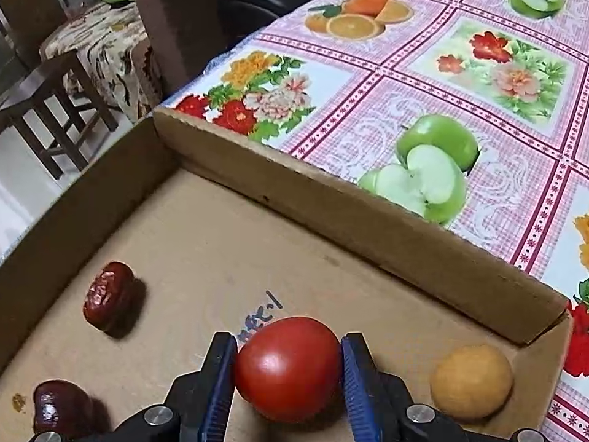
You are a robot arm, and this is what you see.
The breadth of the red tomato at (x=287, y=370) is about 3.1 centimetres.
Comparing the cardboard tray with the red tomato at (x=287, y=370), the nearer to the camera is the red tomato.
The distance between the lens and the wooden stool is 122.3 centimetres.
